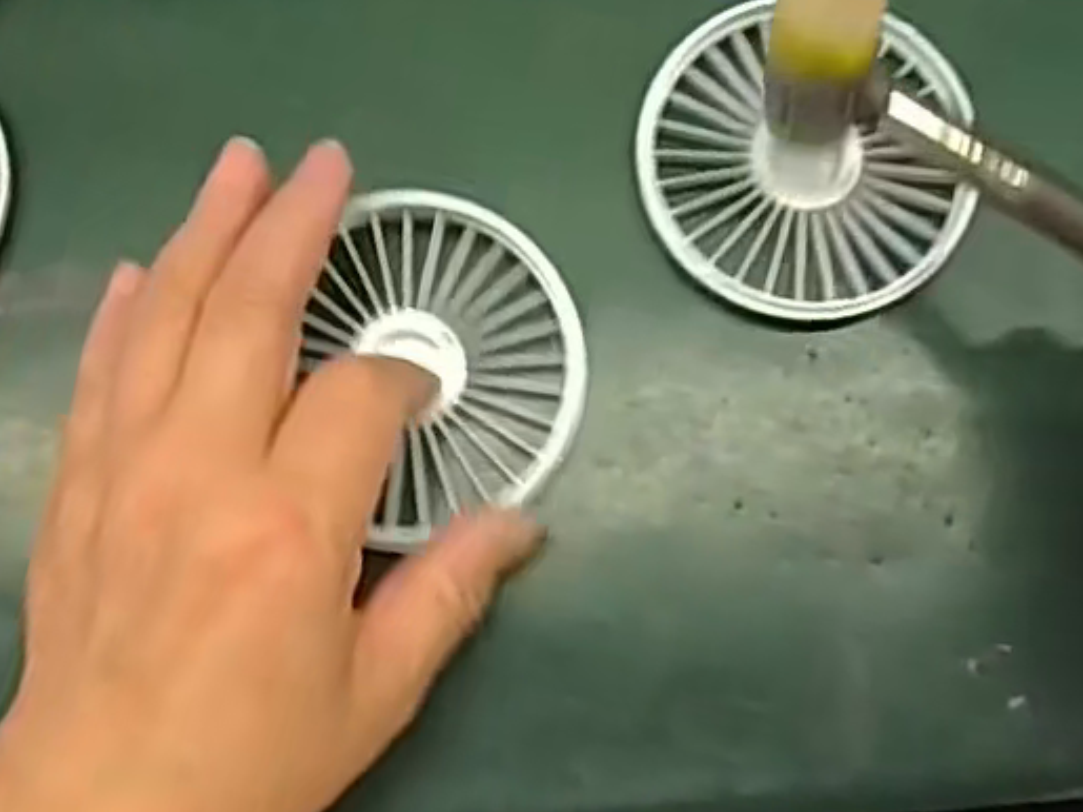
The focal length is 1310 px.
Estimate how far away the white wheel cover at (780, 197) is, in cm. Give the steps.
Opposite edges: (639, 197), (978, 197)
Actual size ≈ 8.9 cm
Size in pixels = 978 − 639 = 339 px
Distance from the camera = focal length × actual size ÷ size in pixels = 1310 × 8.9 ÷ 339 = 34.4 cm
